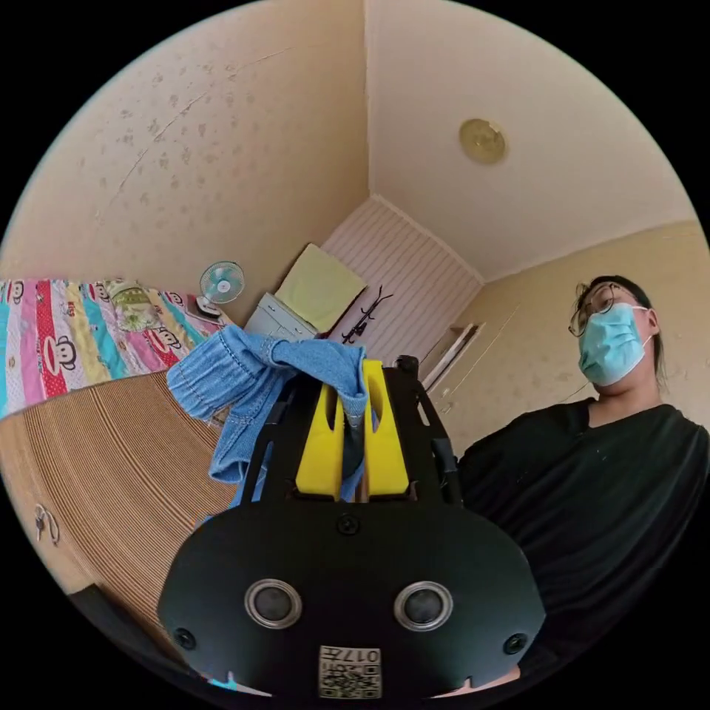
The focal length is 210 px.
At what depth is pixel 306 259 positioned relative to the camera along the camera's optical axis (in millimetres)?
2712

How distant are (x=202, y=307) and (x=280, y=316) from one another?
4.137 feet

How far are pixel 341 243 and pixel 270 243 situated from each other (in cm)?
141.9

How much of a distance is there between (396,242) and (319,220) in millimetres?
1330

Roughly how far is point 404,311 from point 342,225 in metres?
1.802

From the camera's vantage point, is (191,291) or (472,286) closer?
(191,291)

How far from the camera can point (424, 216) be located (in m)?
2.730

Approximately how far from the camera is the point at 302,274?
2.739m

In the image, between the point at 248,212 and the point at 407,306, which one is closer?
the point at 248,212

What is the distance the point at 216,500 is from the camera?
50.4 centimetres

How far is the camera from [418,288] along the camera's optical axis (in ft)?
10.382

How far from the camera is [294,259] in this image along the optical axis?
2.712m

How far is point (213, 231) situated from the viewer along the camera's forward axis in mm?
1220

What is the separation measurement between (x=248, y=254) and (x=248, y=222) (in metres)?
0.380

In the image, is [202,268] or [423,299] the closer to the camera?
[202,268]

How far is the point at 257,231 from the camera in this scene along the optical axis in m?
1.681

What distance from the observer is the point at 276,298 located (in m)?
2.756

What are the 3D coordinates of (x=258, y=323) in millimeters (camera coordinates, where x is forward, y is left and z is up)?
(2641, 1371, 538)

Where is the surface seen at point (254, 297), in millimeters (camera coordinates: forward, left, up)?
(2498, 1379, 866)

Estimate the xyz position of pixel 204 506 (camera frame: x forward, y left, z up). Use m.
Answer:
(0.451, 0.485, -0.454)

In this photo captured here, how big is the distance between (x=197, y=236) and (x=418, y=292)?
3.011 m
